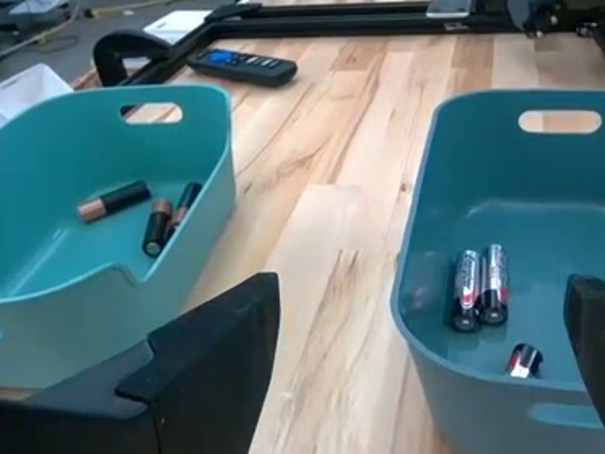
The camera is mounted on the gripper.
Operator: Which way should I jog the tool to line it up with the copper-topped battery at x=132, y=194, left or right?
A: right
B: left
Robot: B
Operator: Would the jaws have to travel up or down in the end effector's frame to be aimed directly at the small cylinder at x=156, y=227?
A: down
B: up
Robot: A
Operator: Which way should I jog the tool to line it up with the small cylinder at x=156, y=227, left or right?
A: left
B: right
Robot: A
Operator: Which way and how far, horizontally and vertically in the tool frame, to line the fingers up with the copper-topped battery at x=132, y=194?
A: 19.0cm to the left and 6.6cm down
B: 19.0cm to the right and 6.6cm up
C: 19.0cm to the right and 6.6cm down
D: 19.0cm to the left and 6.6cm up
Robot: A
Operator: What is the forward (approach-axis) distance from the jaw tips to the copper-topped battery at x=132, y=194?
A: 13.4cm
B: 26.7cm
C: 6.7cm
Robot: B
